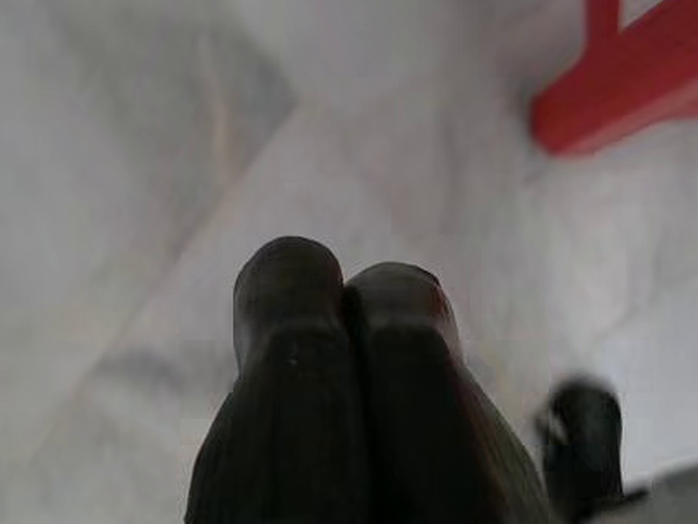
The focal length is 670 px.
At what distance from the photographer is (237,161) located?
638 mm

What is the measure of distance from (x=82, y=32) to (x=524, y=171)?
46.3 cm

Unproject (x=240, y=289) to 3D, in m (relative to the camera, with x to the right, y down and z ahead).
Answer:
(-0.016, 0.004, 0.095)

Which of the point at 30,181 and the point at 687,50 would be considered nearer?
the point at 687,50

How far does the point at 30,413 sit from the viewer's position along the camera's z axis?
619 mm

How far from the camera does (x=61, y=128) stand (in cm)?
62.4

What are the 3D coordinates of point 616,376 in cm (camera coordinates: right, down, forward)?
(26.5, 11.5, 67.8)

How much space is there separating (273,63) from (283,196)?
136mm

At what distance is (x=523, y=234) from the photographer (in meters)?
0.662

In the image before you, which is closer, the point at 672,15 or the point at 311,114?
the point at 672,15

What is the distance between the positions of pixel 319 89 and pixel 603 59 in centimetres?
25.8

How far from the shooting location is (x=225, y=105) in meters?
0.646

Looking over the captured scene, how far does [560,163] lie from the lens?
2.214ft

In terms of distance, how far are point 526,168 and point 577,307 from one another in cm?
14.7

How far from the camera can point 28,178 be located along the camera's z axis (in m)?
0.618

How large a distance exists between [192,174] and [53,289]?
6.96 inches

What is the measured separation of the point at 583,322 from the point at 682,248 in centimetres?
12.8

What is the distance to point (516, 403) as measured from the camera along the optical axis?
0.647 meters

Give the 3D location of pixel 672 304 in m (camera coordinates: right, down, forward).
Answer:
(0.323, 0.043, 0.687)

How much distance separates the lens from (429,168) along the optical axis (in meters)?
0.659
